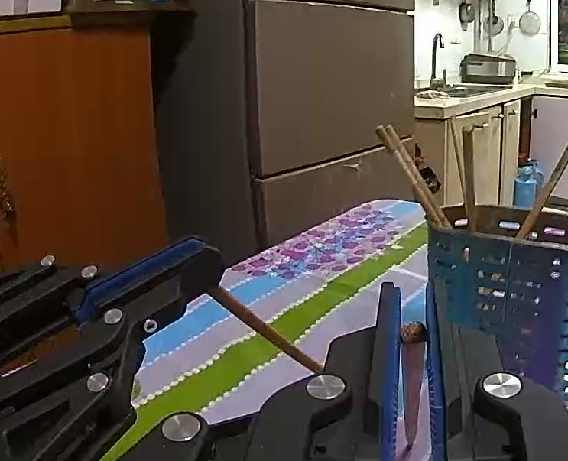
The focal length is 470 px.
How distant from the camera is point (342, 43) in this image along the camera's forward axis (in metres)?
0.969

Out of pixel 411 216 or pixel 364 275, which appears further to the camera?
pixel 411 216

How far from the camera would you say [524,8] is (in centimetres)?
274.7

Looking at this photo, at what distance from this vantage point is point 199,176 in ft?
3.545

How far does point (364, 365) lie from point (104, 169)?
3.066 feet

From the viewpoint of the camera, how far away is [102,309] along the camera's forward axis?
15.5 centimetres

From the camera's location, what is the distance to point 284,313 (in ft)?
1.669

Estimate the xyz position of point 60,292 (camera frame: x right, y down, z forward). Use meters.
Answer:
(-0.089, 0.026, 0.170)

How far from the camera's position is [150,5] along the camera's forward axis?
0.860m

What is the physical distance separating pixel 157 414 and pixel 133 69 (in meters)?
0.764

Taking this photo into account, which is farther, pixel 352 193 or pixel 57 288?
pixel 352 193

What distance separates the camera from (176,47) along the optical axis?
1035 millimetres

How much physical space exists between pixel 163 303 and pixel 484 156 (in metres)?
2.058

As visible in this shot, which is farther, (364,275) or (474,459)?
(364,275)

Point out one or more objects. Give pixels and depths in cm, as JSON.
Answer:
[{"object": "blue perforated utensil holder", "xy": [523, 300], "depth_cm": 29.9}]

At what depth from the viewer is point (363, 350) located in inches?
3.92

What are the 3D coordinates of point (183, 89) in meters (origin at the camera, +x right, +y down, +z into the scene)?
(-0.245, -0.315, 1.044)

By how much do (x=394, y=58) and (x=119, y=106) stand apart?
680 millimetres
